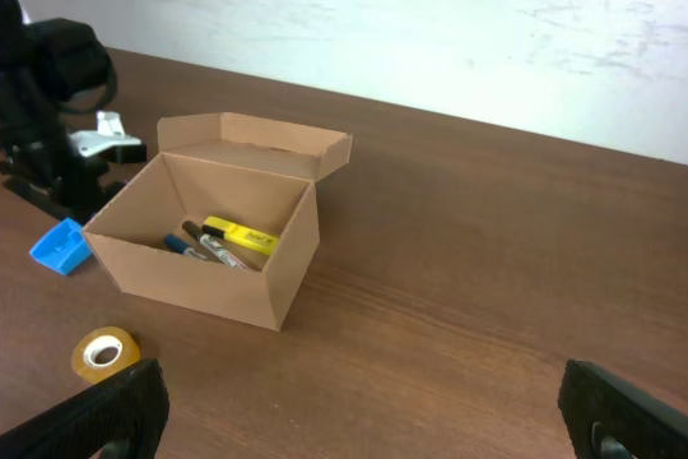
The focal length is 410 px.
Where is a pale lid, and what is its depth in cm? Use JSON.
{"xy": [287, 148], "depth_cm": 58.1}
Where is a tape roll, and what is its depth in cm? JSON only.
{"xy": [106, 352], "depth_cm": 41.5}
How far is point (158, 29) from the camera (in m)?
0.825
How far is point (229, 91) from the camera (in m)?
0.775
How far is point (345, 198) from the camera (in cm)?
58.0
